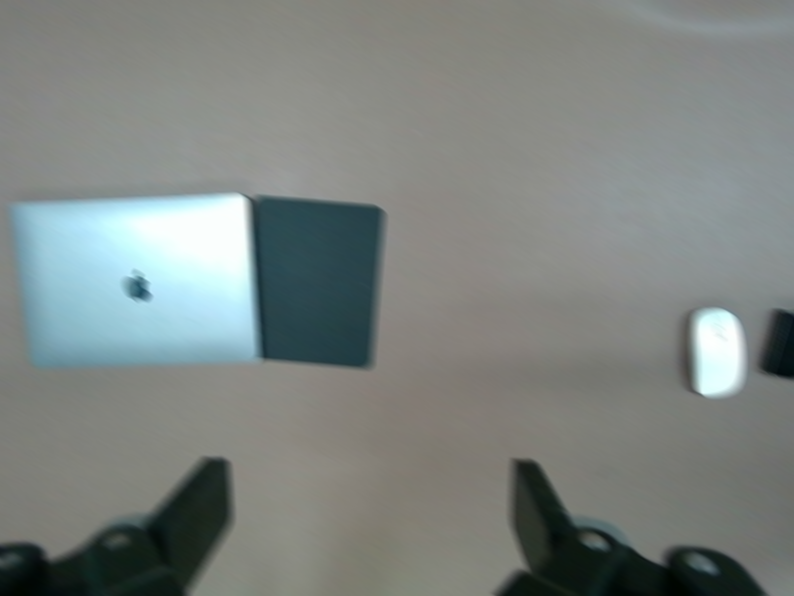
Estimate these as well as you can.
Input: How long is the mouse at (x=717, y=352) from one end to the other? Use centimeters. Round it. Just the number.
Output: 11
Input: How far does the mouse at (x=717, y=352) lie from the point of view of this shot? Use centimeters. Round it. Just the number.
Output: 60
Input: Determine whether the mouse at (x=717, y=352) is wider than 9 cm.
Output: no
